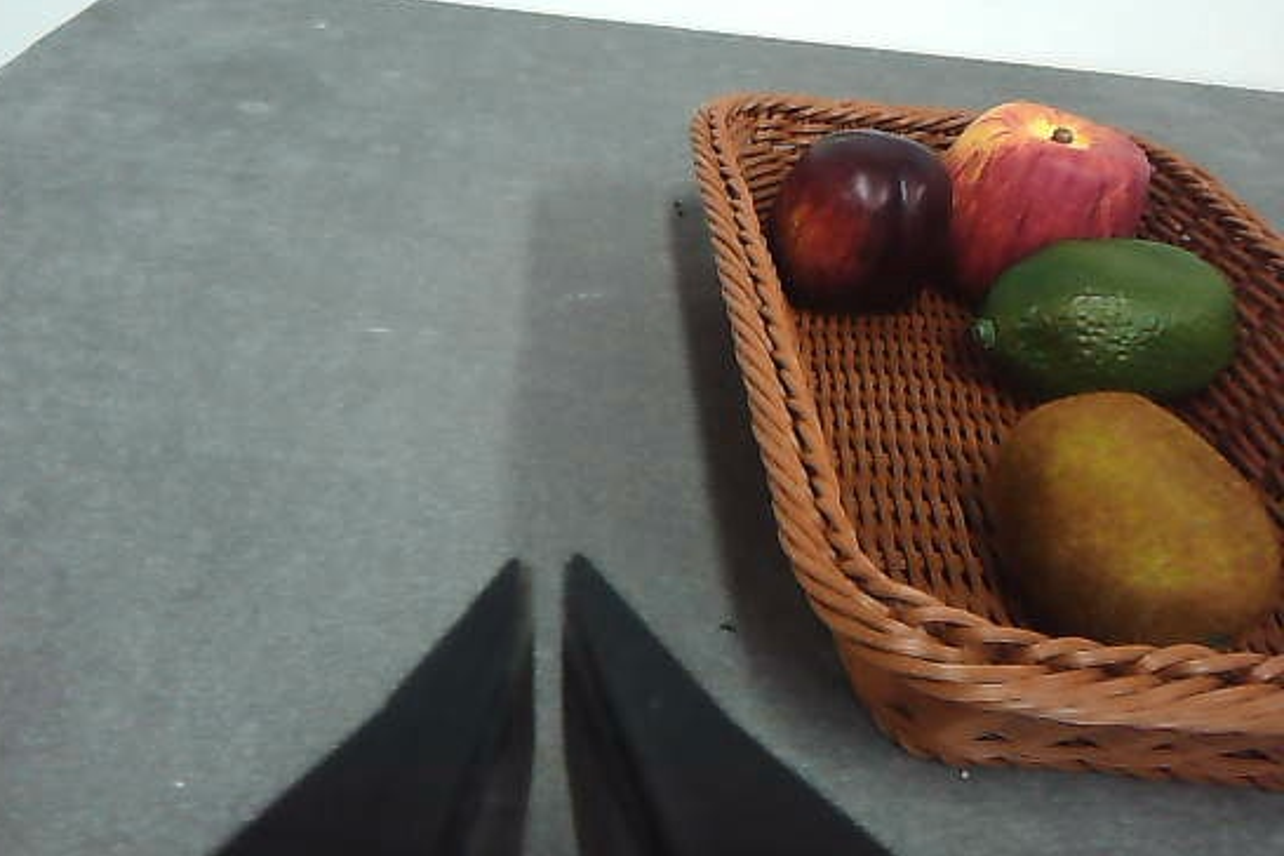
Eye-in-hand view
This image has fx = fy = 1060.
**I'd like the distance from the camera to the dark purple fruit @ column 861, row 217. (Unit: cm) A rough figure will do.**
approximately 36cm

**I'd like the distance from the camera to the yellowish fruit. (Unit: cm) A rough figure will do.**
approximately 24cm

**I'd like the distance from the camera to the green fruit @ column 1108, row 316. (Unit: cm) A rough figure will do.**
approximately 32cm

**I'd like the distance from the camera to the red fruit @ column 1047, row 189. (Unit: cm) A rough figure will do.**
approximately 36cm

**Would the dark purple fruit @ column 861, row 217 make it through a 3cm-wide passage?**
no

